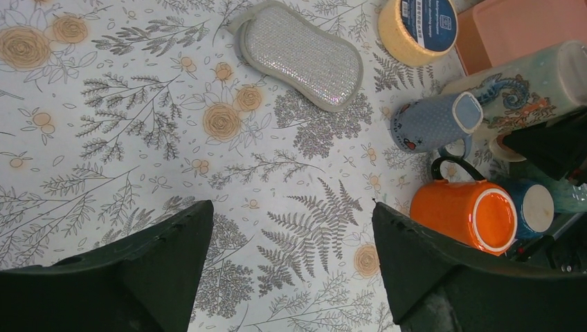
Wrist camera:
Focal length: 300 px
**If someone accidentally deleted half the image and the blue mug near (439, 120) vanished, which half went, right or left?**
right

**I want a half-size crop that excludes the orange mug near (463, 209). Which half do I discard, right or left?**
right

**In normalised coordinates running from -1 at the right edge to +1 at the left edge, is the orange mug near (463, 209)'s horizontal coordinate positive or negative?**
negative

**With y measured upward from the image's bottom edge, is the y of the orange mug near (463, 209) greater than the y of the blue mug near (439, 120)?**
no

